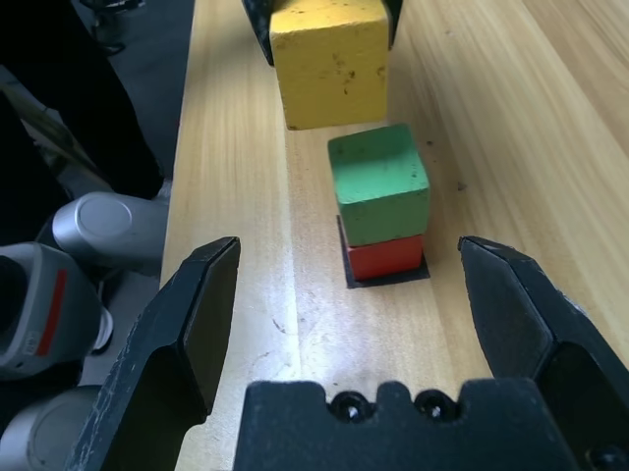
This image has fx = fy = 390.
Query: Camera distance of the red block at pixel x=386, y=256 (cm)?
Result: It's about 20.8 centimetres away.
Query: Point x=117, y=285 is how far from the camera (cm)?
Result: I'd estimate 109.7 centimetres.
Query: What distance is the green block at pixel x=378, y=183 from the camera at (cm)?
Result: 17.3 centimetres or so.
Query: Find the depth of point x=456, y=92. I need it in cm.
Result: Estimated at 29.3 centimetres.
